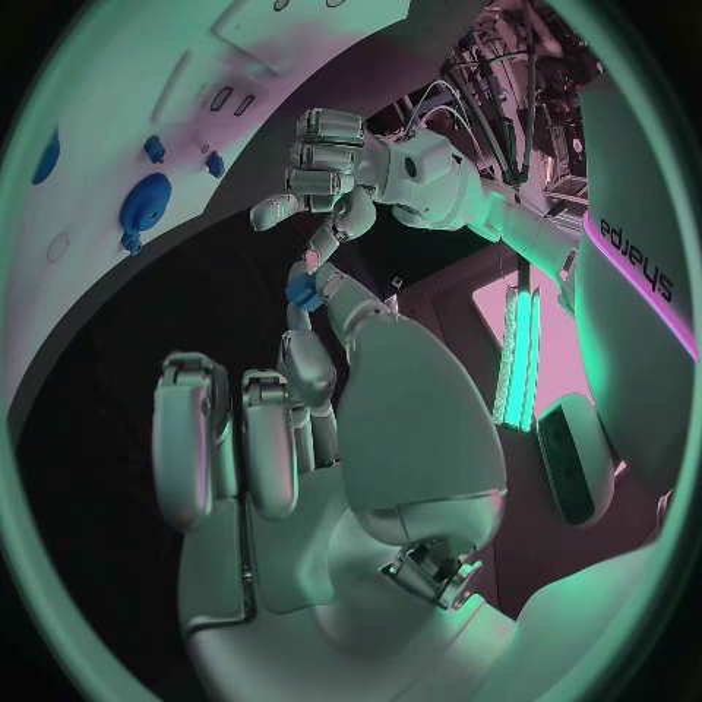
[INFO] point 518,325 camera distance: 48 cm.
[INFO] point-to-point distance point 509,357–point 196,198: 81 cm.
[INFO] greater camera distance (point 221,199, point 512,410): Point 512,410.
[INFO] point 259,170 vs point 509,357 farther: Point 509,357.
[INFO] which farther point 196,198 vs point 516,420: Point 516,420.
